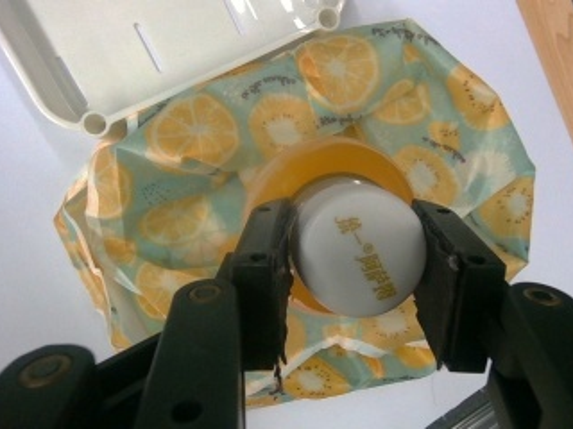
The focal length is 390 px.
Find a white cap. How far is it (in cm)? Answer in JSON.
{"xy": [357, 245], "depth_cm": 9.0}
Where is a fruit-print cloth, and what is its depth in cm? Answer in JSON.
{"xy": [371, 84], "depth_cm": 23.9}
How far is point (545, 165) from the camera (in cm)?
34.5
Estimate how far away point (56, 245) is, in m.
0.266
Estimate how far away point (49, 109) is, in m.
0.226
